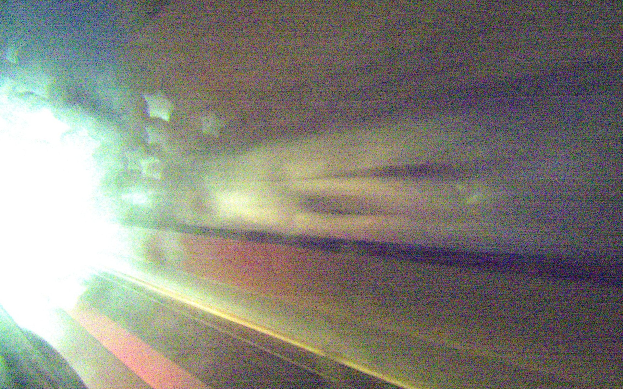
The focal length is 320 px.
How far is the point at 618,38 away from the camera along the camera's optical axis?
2.25m

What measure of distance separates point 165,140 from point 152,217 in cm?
178

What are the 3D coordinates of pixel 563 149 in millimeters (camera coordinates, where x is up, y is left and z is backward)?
(329, -1960, -2476)

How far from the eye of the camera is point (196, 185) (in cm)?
4711

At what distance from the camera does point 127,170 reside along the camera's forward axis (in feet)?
25.4

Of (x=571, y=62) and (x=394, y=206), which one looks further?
(x=394, y=206)

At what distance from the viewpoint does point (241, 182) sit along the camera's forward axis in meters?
5.03

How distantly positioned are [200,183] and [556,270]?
46.9 metres

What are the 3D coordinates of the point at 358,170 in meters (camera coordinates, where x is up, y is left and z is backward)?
(0.24, -0.58, -3.63)

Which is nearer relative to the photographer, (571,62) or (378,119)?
(571,62)

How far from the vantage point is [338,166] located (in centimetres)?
386

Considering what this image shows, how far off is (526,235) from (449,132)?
1.06m

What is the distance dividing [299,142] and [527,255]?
2.71 meters

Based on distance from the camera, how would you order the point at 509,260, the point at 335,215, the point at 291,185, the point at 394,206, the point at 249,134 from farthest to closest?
1. the point at 249,134
2. the point at 291,185
3. the point at 335,215
4. the point at 394,206
5. the point at 509,260

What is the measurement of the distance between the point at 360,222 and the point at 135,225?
239 inches

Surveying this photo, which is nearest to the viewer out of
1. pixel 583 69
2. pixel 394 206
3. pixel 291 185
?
pixel 583 69

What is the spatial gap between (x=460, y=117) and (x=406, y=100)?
0.55m

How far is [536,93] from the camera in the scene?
2.57 metres

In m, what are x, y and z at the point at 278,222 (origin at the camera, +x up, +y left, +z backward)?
(-0.40, 0.39, -4.54)

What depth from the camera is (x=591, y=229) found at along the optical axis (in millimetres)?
2379

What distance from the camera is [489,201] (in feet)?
9.27

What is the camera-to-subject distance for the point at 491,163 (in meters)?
2.79

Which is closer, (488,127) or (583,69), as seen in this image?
(583,69)
